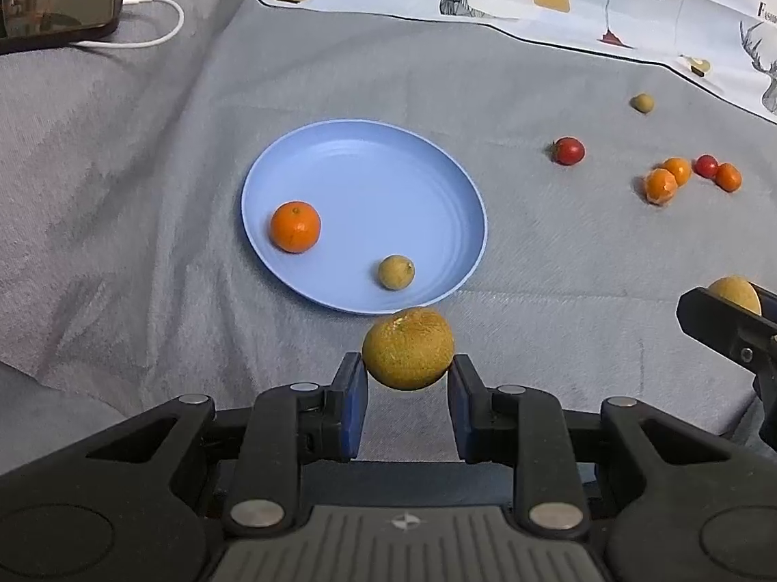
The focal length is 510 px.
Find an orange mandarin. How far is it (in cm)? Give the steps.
Position in the image: (294, 227)
Opposite edges: (294, 201), (294, 253)
Size in the image = 253 - 201 = 52 px
Real size ~ 3.9 cm
Distance = focal length * real size / size in the image = 510 * 3.9 / 52 = 38.2 cm
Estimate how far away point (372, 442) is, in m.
0.322
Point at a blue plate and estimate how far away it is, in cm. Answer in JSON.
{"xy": [355, 168], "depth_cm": 44.2}
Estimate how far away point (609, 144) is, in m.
0.560
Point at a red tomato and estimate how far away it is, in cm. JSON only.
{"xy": [568, 149], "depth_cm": 50.9}
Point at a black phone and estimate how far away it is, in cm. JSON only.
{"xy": [17, 20], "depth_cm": 23.6}
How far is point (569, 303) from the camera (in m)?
0.414
